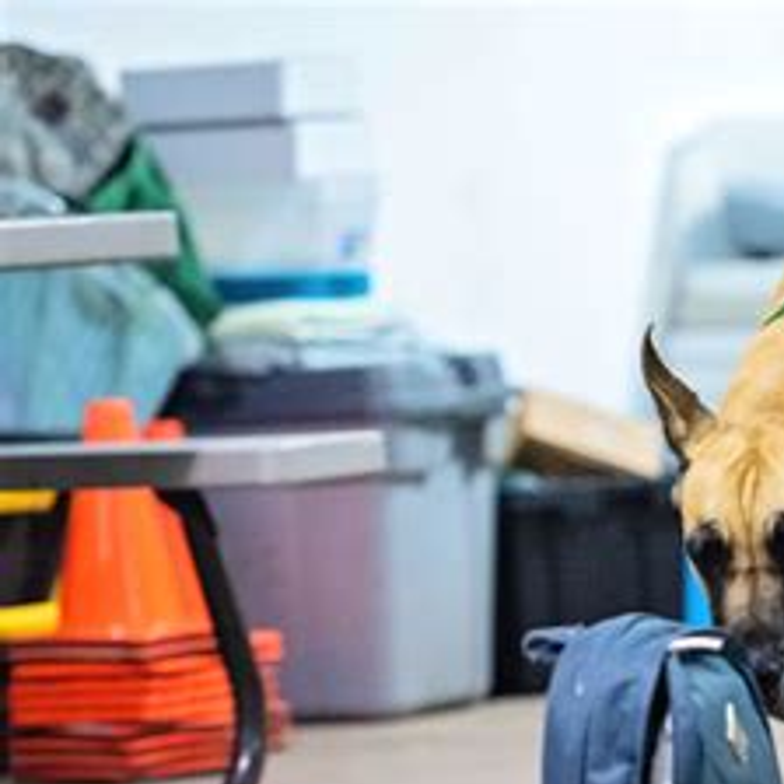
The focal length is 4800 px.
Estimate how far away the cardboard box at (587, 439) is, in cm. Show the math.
Edge pixels: (512, 421), (664, 461)
Physical size ≈ 37.9 cm
Apparent size = √((664 − 512)² + (461 − 421)²) = 157 px
Depth = focal length × physical size ÷ apparent size = 4800 × 37.9 ÷ 157 = 1158.7 cm
